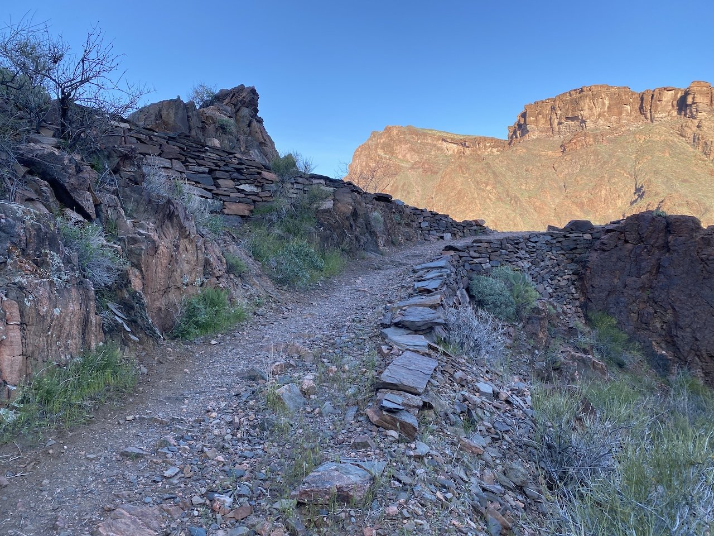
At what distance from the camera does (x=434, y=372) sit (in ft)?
13.9

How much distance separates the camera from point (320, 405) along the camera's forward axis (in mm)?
3748

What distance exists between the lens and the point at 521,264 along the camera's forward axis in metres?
10.3

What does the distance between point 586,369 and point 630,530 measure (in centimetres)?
622

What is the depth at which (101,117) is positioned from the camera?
621cm

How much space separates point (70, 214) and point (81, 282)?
1079 millimetres

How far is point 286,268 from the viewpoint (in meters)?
8.19

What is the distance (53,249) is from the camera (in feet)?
12.1

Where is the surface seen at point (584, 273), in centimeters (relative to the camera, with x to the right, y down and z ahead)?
(575, 15, 1080)

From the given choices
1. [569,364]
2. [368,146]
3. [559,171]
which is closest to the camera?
[569,364]

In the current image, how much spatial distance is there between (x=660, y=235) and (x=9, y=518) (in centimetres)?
1196

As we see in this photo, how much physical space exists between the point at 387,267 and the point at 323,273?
7.22ft

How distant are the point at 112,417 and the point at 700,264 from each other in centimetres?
1126

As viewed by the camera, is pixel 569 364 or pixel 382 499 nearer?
pixel 382 499

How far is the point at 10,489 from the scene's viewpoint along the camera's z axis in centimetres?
244

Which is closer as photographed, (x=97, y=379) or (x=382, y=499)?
(x=382, y=499)

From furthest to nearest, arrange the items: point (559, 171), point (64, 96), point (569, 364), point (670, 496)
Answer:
point (559, 171), point (569, 364), point (64, 96), point (670, 496)

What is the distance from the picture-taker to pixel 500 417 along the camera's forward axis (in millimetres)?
3998

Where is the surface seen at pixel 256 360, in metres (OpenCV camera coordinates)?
(-1.13, 1.04, 4.79)

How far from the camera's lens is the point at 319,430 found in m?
3.37

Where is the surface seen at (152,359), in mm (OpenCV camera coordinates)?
(-2120, 946, 4438)

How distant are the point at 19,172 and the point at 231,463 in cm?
365

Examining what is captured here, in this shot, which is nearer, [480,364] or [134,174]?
[480,364]
